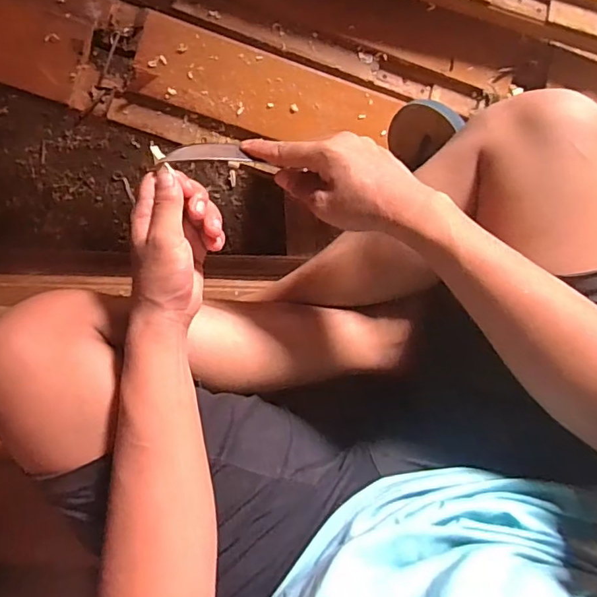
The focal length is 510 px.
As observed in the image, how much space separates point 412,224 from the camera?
1.262ft

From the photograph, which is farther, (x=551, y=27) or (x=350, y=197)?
(x=551, y=27)

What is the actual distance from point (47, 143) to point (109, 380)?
0.656 meters

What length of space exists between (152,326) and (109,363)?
2.24 inches

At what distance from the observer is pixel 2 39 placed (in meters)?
0.484

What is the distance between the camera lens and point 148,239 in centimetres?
36.8

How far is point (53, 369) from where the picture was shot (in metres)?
0.385

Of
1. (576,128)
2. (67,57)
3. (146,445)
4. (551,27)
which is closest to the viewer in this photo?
(146,445)

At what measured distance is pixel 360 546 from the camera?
396 millimetres

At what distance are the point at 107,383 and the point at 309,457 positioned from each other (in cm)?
18.3

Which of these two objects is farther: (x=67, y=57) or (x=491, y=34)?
(x=491, y=34)

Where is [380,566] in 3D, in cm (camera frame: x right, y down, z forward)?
(5.1, 17.1, 38.7)

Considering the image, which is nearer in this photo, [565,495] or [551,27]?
[565,495]

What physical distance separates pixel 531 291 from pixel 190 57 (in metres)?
0.413

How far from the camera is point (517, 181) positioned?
42.7 cm

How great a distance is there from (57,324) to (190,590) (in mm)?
205

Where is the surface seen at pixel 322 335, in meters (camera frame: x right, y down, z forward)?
(0.021, 0.030, 0.524)

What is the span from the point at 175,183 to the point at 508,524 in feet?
1.129

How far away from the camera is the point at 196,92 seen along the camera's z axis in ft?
1.745

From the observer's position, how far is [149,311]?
0.376 m

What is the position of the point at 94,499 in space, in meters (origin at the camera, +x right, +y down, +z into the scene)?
(-0.155, 0.144, 0.406)

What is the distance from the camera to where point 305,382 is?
508 millimetres

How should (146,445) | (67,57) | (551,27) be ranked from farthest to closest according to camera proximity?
(551,27), (67,57), (146,445)
